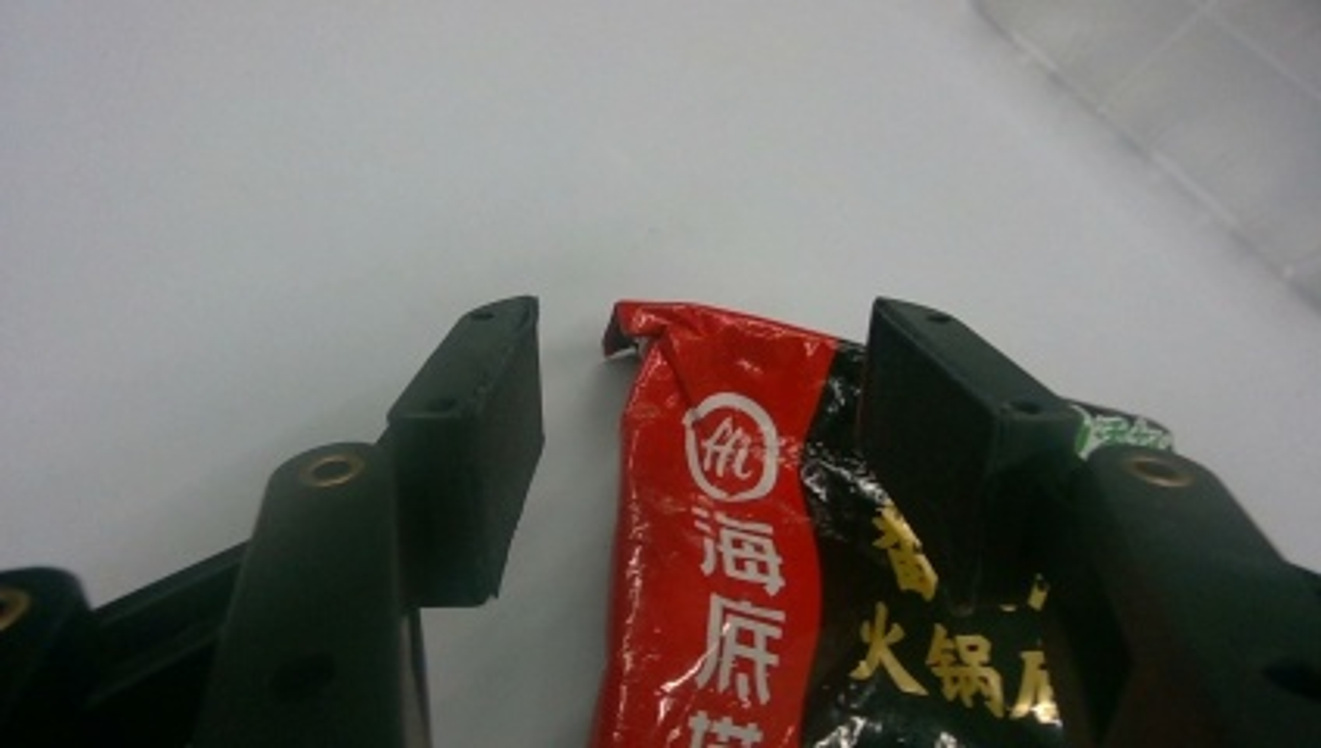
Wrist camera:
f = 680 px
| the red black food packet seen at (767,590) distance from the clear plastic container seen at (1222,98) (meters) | 0.27 |
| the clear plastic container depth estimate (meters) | 0.26 |
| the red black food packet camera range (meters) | 0.13 |
